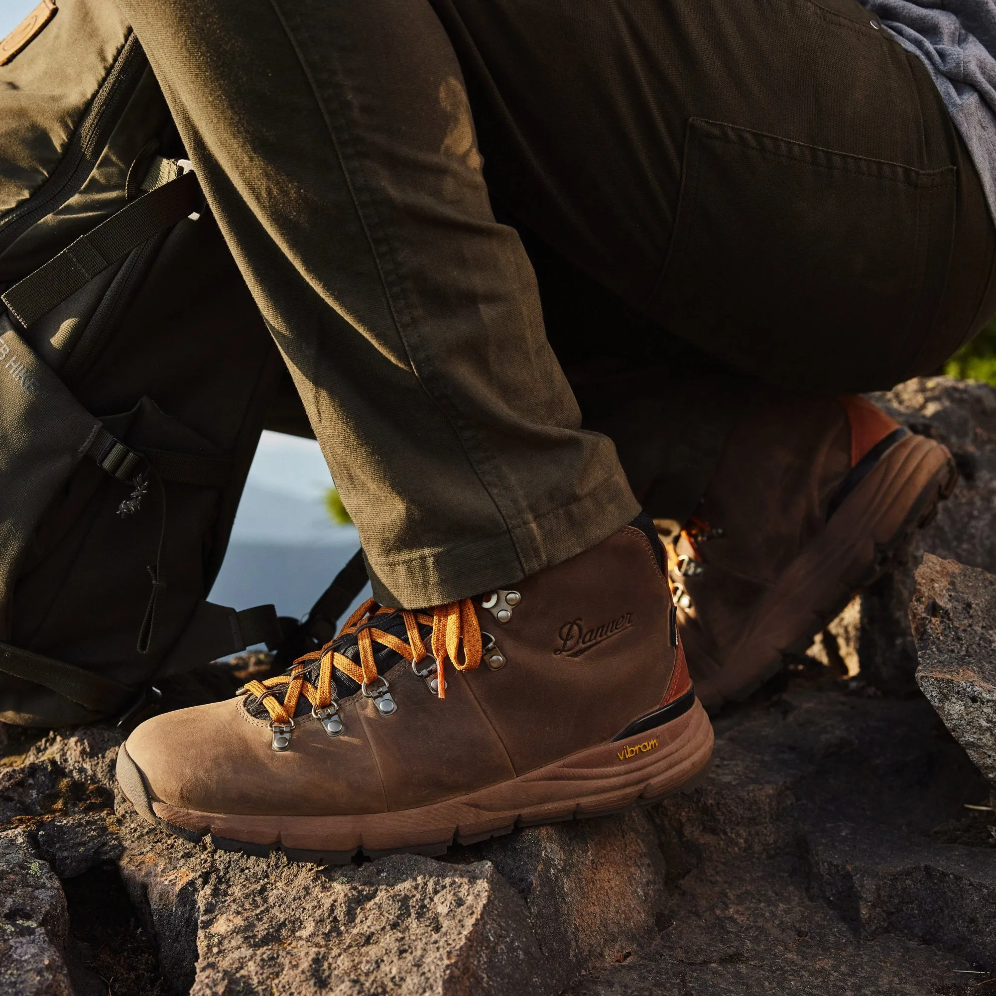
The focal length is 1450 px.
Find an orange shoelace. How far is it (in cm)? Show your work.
Location: (365, 672)
Endpoints: (244, 690), (477, 622)
Apparent size = sqrt((477 - 244)**2 + (690 - 622)**2) = 243 px
Real size ~ 12.3 cm
Depth = focal length * real size / apparent size = 1450 * 12.3 / 243 = 73.4 cm
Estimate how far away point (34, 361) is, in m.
0.79
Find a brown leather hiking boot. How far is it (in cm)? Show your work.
Location: (456, 744)
Endpoints: (133, 800), (683, 660)
Apparent size = sqrt((683 - 133)**2 + (800 - 660)**2) = 568 px
Real size ~ 28.6 cm
Depth = focal length * real size / apparent size = 1450 * 28.6 / 568 = 73.0 cm
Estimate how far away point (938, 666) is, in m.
0.78
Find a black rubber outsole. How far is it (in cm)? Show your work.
Location: (404, 850)
Endpoints: (161, 826), (707, 775)
Apparent size = sqrt((707 - 161)**2 + (826 - 775)**2) = 548 px
Real size ~ 27.5 cm
Depth = focal length * real size / apparent size = 1450 * 27.5 / 548 = 72.8 cm
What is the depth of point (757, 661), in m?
0.96
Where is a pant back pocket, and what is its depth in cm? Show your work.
Location: (805, 259)
Endpoints: (676, 229), (942, 289)
Apparent size = sqrt((942 - 676)**2 + (289 - 229)**2) = 273 px
Real size ~ 15.0 cm
Depth = focal length * real size / apparent size = 1450 * 15.0 / 273 = 79.7 cm
